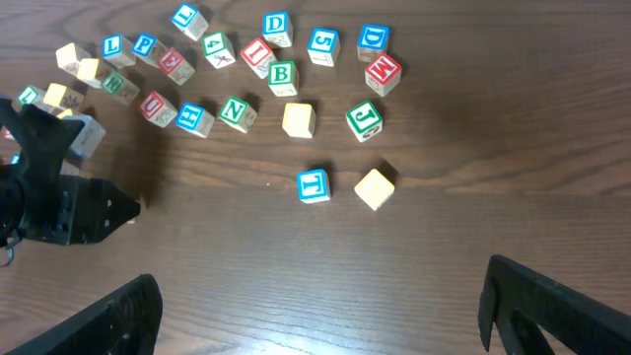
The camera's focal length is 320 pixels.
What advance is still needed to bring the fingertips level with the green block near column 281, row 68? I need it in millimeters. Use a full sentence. The approach depth from the fingertips to the green block near column 281, row 68 is about 322 mm.
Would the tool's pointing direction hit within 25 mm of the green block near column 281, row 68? No
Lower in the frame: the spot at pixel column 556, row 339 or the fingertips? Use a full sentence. The spot at pixel column 556, row 339 is lower in the frame.
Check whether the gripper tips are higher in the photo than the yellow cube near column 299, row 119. No.
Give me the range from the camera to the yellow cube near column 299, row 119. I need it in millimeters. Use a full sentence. From the lens, the yellow cube near column 299, row 119 is about 359 mm away.
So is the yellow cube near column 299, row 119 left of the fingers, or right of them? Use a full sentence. With the gripper as reference, the yellow cube near column 299, row 119 sits to the left.
